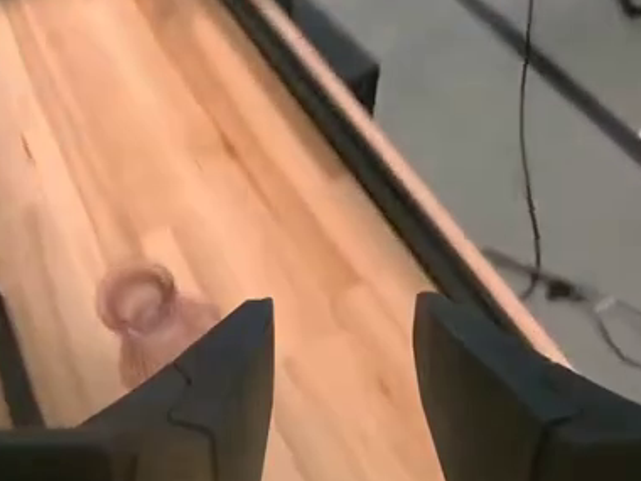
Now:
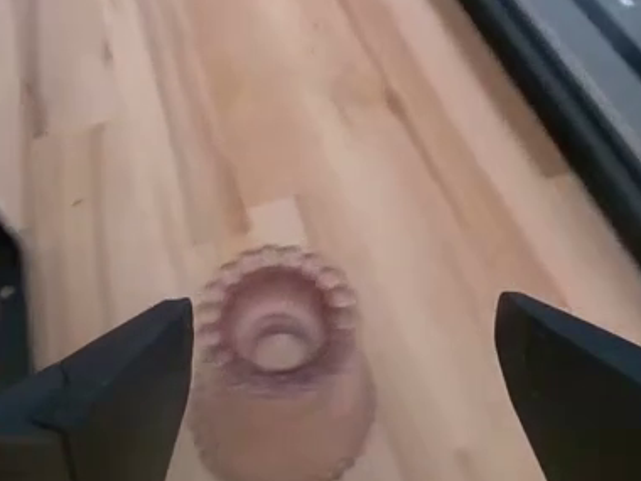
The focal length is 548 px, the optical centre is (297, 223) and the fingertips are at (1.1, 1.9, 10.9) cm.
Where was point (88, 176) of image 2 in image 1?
[31, 242]
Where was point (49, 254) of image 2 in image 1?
[16, 297]
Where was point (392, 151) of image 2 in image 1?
[232, 184]
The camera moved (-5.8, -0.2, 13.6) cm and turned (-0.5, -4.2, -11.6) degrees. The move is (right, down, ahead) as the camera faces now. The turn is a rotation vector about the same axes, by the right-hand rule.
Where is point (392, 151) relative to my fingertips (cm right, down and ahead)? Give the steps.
In image 1: (232, 184)
Lens distortion: small
Without the rotation = (232, 184) rotated by (0.5, 4.2, 11.6) degrees = (282, 171)
Disparity in x = 282 - 392 = -110 px
Pixels from centre = 282 - 297 = -15 px
Depth = (focal length × move right - pixels from centre × move ahead) / disparity = (548 × (-5.8) - (-15) × 13.6) / (-110) = (-3178.4 - (-204)) / (-110) = -2974.4 / (-110) = 27.0 cm
Right of the camera = (x - centre x) × depth / focal length = (392 - 297) × 27.0 / 548 = 4.7 cm
Down from the camera = (y - centre y) × depth / focal length = (151 - 223) × 27.0 / 548 = -3.5 cm
Offset = (right, down, depth) - fingertips = (4.7, -3.5, 27.0) - (1.1, 1.9, 10.9) = (3.6, -5.4, 16.1) cm
Would closing now pinch that exact spot? no
